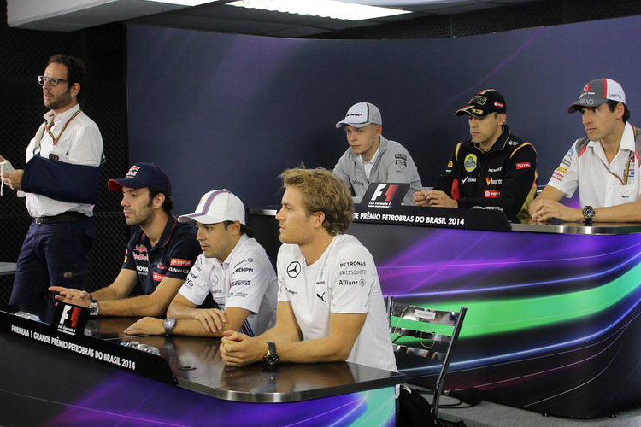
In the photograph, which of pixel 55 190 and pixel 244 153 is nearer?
pixel 55 190

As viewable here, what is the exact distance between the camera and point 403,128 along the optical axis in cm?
656

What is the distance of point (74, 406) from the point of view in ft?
9.61

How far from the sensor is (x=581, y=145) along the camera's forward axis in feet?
12.9

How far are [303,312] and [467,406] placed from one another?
110 cm

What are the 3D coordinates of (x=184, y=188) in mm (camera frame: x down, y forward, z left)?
(-175, 5965, 954)

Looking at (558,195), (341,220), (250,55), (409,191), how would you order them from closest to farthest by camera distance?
(341,220), (558,195), (409,191), (250,55)

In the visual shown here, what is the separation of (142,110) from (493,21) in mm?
3024

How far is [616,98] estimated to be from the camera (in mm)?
3650

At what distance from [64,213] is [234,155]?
74.7 inches

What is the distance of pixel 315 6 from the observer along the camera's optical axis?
6.68m

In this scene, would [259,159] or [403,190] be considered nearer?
[403,190]

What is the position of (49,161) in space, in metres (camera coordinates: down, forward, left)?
(-0.26, 4.29, 1.36)

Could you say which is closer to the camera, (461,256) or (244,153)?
(461,256)

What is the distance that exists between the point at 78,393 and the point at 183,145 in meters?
3.25

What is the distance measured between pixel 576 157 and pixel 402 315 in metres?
1.31

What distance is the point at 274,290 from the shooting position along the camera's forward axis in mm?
3217

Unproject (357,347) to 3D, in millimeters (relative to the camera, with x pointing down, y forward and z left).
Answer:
(432, 2731, -120)

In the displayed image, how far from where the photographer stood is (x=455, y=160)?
4.71 m

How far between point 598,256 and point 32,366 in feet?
7.17

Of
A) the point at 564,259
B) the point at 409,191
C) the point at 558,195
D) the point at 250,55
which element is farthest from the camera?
the point at 250,55

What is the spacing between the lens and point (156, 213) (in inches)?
142

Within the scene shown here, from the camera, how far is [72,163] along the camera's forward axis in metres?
4.42
